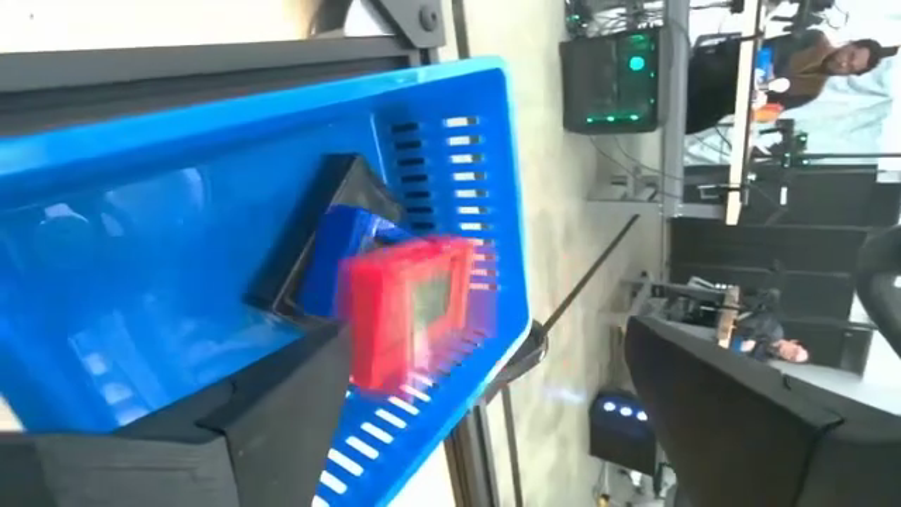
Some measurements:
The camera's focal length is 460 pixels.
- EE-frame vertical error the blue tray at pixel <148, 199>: 1.1 in up
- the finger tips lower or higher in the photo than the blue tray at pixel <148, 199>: Lower
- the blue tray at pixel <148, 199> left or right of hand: Left
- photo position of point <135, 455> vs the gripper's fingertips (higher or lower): Lower
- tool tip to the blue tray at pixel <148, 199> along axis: 1.0 in
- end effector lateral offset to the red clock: 1.0 in left
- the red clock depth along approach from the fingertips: 1.5 in
